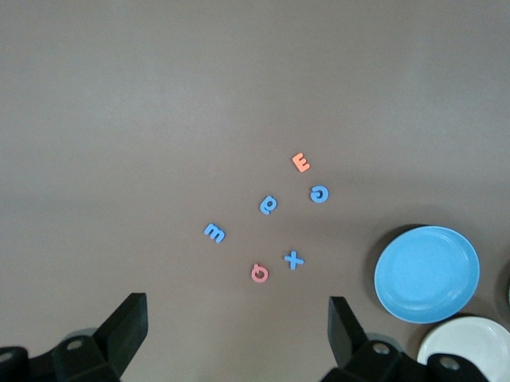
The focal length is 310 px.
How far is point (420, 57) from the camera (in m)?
0.537
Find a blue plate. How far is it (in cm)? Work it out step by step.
Pixel: (427, 270)
Endpoints: (374, 274), (479, 274)
Span in pixels = 479 - 374 = 105 px
Real span ≈ 19.5 cm
Distance = focal length × real span / span in pixels = 310 × 19.5 / 105 = 57.6 cm
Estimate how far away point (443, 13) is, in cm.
52.4
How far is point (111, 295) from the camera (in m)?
0.630
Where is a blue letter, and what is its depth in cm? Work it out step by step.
Pixel: (213, 231)
Endpoints: (206, 227), (223, 238)
Span in pixels = √((223 - 206)² + (238 - 227)²) = 20 px
Real span ≈ 3.8 cm
Distance = focal length × real span / span in pixels = 310 × 3.8 / 20 = 58.9 cm
